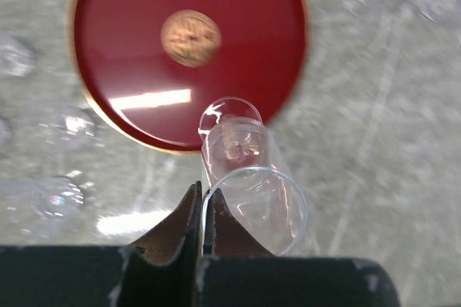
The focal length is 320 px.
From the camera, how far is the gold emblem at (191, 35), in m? Roughly 0.416 meters.
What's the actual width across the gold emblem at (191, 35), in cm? Roughly 7.6 centimeters.
